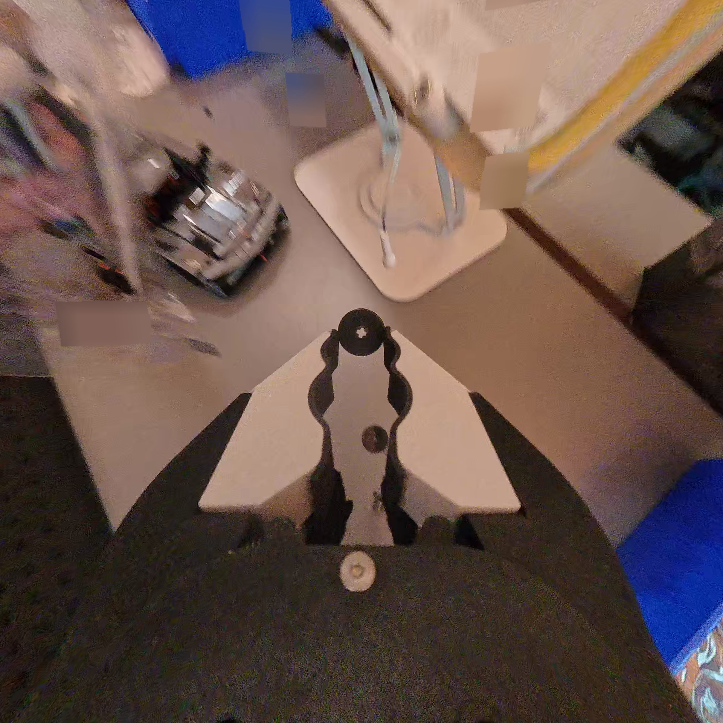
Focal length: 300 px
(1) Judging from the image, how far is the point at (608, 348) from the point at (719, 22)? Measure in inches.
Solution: It's about 10.1 in.
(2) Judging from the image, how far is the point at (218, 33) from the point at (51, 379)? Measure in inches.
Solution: It's about 18.8 in.
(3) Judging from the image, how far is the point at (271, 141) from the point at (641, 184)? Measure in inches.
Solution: It's about 17.9 in.
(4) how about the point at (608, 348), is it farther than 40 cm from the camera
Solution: no
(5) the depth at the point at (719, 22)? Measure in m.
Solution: 0.099 m from the camera.
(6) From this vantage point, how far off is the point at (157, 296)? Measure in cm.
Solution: Its depth is about 32.6 cm.
